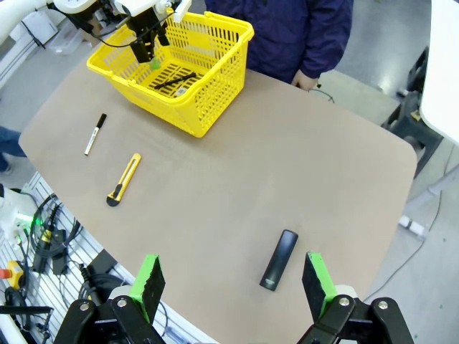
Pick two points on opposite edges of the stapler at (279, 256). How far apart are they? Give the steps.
Real size ≈ 11.1 cm
Opposite edges: (266, 288), (291, 231)
Apparent size = √((291 − 266)² + (288 − 231)²) = 62 px
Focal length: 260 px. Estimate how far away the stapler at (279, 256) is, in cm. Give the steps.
Distance from the camera = focal length × real size / apparent size = 260 × 11.1 / 62 = 46.5 cm
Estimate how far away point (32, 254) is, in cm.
70.6
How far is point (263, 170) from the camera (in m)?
0.560
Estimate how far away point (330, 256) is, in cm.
47.2
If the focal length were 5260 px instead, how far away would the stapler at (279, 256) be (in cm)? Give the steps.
Distance from the camera = focal length × real size / apparent size = 5260 × 11.1 / 62 = 941.7 cm
